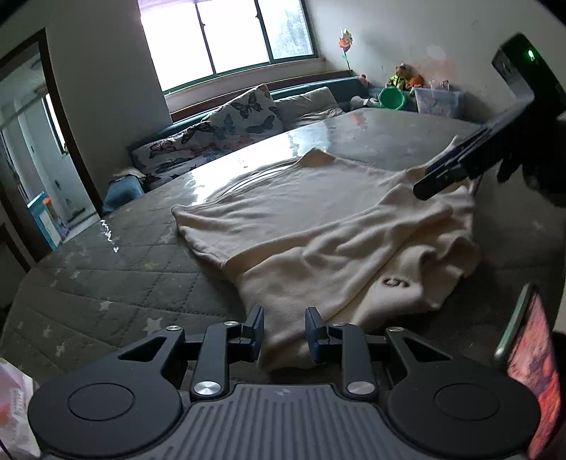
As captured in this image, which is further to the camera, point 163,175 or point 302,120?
point 302,120

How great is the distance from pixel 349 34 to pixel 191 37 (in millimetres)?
1594

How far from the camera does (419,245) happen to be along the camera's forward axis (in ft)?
0.66

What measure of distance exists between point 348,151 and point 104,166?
6.168 feet

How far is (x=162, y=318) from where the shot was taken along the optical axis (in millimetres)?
223

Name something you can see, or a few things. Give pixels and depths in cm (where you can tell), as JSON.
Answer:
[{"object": "plastic box", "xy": [439, 101], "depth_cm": 156.0}, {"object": "green bowl", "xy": [391, 97], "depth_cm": 191.6}, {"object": "phone", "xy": [531, 372]}, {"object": "grey quilted table cover", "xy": [106, 283], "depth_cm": 29.0}]

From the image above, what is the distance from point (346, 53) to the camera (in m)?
2.29

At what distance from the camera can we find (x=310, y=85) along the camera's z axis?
80.34 inches

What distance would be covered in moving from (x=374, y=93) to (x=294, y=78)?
82.3 centimetres

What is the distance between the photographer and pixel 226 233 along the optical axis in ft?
1.04

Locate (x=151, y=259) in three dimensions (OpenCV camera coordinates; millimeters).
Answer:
(-172, 13, 309)

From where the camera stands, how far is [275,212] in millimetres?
330

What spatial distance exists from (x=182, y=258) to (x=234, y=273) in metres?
0.11

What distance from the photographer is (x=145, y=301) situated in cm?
24.6

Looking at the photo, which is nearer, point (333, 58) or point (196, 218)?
point (196, 218)

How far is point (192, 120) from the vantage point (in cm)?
168.5

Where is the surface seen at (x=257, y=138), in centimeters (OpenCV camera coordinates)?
(-19.9, -80.1, 179.6)

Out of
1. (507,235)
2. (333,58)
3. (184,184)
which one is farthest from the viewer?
(333,58)
